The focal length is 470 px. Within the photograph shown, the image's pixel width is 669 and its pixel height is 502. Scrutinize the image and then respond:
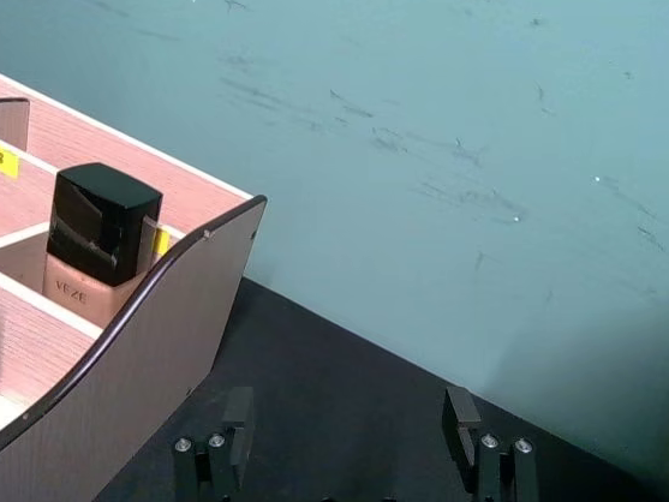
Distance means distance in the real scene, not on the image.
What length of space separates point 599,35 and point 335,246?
25.3cm

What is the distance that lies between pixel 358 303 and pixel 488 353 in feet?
0.406

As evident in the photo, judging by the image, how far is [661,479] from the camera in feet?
1.361

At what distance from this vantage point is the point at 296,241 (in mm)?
439

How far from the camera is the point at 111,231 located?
0.637ft

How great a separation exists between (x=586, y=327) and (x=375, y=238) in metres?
0.189

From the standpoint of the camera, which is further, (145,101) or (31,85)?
(31,85)

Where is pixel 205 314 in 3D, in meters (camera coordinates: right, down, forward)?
(-0.071, 0.035, 0.260)

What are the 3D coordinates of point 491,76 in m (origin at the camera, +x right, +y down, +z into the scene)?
(0.116, -0.129, 0.348)

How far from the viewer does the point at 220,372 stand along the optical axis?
0.330 meters

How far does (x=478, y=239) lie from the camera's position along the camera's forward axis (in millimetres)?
391

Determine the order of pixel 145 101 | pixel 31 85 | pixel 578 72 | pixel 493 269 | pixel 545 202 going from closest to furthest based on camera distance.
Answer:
pixel 578 72
pixel 545 202
pixel 493 269
pixel 145 101
pixel 31 85

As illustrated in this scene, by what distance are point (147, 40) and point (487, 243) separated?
1.129 feet

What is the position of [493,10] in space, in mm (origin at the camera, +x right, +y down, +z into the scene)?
(112, -170, 334)

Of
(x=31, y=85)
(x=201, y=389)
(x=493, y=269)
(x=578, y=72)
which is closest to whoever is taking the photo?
(x=201, y=389)

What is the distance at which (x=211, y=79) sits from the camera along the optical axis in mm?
411

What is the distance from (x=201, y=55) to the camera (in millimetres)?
406

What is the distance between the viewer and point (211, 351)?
0.306 m

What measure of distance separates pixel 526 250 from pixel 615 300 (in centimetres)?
7.9

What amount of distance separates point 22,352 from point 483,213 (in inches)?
12.68

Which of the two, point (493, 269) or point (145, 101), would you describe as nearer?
point (493, 269)

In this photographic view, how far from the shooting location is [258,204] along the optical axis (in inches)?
10.24

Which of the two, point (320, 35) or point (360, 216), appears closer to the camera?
point (320, 35)
